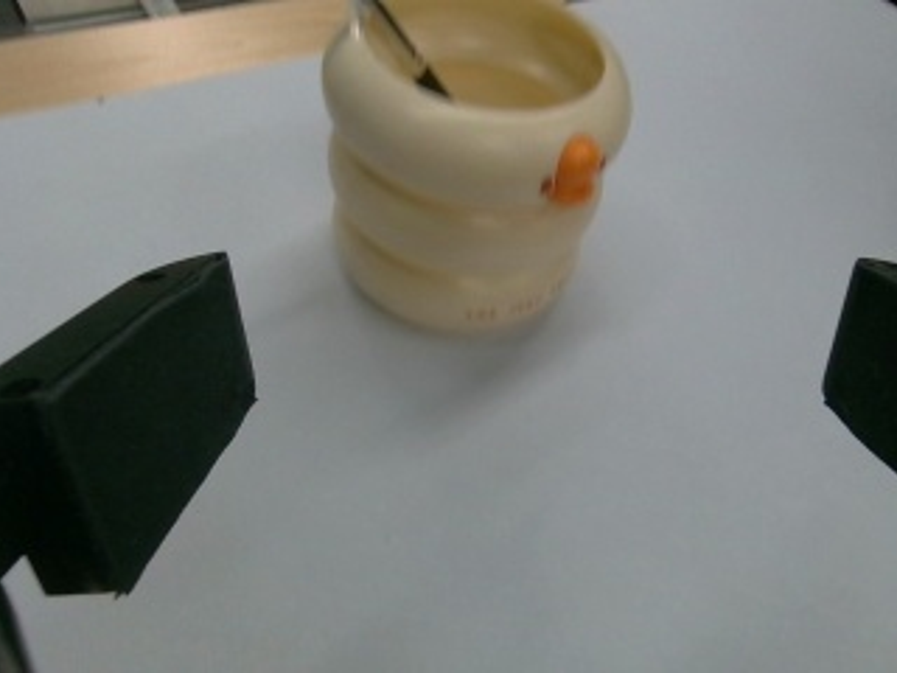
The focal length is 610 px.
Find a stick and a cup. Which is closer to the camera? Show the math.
Stick: pixel (402, 43), depth ≈ 21.8 cm
Cup: pixel (475, 155), depth ≈ 17.2 cm
Compare the depths: 17.2 < 21.8
Answer: cup
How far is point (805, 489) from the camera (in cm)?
23.2
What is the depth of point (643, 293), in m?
0.277
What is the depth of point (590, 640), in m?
0.187
